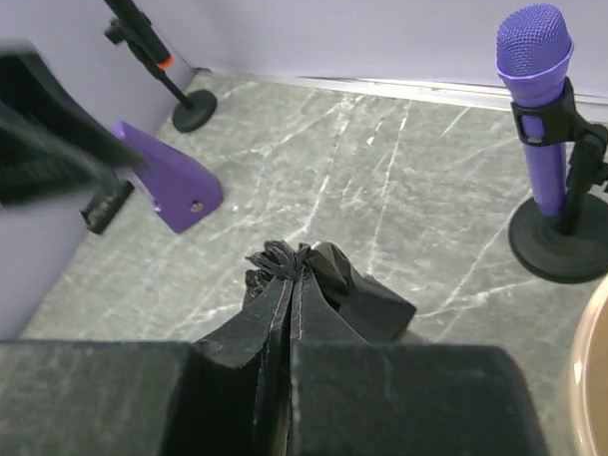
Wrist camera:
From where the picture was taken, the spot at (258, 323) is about 0.088 metres away.
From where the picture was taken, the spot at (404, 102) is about 0.629 metres away.
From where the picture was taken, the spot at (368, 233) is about 0.553 metres away.
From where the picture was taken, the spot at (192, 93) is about 0.861 metres away.
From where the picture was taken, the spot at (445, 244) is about 0.501 metres away.
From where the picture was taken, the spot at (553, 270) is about 0.425 metres away.
